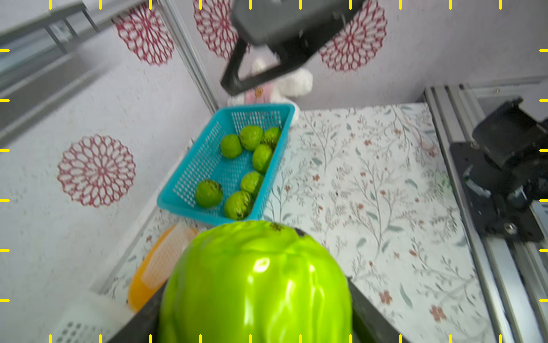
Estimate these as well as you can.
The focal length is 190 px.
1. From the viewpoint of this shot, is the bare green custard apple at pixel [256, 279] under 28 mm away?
no
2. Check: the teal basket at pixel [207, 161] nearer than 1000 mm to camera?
yes
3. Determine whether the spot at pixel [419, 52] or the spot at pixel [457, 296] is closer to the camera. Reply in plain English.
Out of the spot at pixel [419, 52] and the spot at pixel [457, 296], closest to the camera is the spot at pixel [457, 296].
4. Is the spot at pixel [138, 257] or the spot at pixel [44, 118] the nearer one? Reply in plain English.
Depth-wise, of the spot at pixel [138, 257] and the spot at pixel [44, 118], the nearer is the spot at pixel [44, 118].
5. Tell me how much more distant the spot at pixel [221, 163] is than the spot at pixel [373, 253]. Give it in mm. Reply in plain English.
With the spot at pixel [373, 253] set to zero depth, the spot at pixel [221, 163] sits at 269 mm.
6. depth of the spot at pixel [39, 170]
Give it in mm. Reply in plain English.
The spot at pixel [39, 170] has a depth from the camera of 382 mm.
